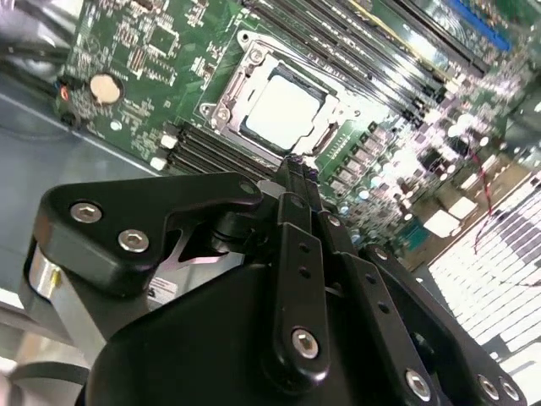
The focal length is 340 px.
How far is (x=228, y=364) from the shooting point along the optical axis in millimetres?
60

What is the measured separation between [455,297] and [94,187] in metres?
0.244

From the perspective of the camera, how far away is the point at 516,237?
0.216 metres

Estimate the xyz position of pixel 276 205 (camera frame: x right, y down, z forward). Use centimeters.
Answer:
(0.3, 0.2, 11.8)

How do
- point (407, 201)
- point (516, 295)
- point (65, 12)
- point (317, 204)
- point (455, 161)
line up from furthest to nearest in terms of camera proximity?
point (407, 201) → point (455, 161) → point (65, 12) → point (516, 295) → point (317, 204)

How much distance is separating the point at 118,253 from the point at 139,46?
0.655 ft

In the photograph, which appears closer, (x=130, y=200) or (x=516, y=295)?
(x=130, y=200)

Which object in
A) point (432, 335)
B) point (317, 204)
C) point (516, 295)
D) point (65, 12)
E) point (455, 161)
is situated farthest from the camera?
point (455, 161)

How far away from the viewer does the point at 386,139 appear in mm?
252

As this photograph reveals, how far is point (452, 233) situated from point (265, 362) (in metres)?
0.245

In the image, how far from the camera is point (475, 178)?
25.2 cm

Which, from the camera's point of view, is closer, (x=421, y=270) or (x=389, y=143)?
(x=389, y=143)

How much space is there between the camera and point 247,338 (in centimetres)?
6.7

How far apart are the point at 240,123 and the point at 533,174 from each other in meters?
0.205

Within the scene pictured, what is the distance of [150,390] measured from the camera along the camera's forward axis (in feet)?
0.166

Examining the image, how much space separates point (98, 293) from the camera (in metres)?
0.069

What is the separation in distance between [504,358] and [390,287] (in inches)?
5.18

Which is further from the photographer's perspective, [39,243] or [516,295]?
[516,295]

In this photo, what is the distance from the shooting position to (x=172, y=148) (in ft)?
0.804

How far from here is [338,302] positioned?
8.9 cm

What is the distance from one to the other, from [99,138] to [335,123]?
7.03 inches

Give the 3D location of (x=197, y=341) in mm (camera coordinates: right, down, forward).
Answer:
(-13, 26, 61)

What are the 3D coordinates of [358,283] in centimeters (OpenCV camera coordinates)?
(2.4, 2.2, 8.8)
